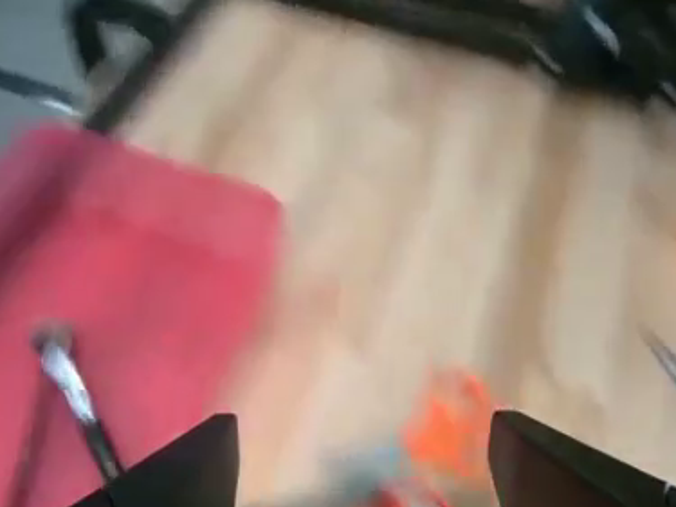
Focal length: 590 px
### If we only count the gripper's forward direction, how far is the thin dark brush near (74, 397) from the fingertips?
about 21.8 centimetres

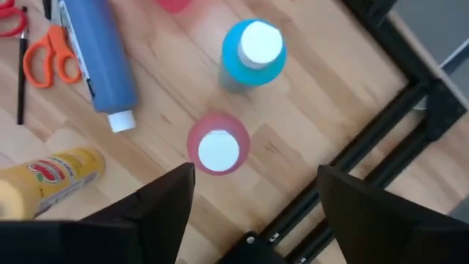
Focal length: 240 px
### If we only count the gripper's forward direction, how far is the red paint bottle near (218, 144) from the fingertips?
about 4.6 centimetres

